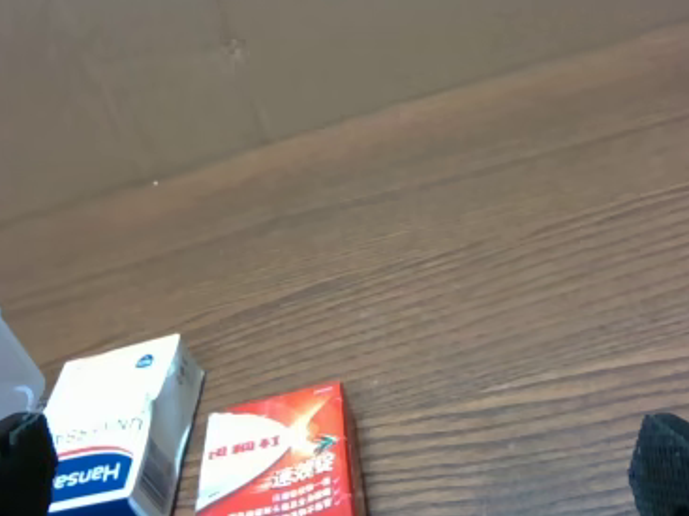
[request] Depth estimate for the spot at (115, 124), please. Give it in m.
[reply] 0.629
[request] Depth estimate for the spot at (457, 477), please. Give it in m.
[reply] 0.281
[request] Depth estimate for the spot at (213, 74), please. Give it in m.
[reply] 0.599
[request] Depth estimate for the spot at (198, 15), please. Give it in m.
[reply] 0.567
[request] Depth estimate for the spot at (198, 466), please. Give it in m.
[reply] 0.331
